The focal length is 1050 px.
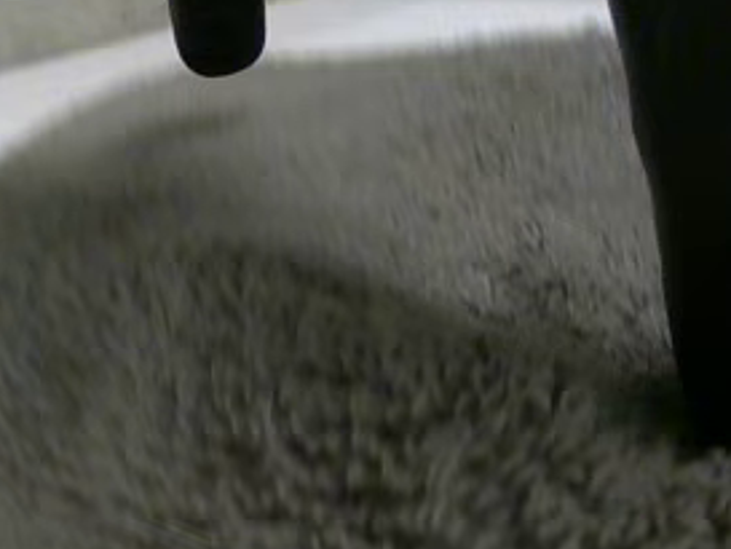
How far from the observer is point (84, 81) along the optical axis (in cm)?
66.7

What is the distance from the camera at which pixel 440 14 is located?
0.778 m

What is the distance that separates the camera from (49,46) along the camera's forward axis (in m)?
0.720

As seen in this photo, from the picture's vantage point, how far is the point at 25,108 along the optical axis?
609 millimetres

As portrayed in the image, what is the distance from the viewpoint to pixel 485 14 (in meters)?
0.763

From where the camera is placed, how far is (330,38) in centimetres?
73.3
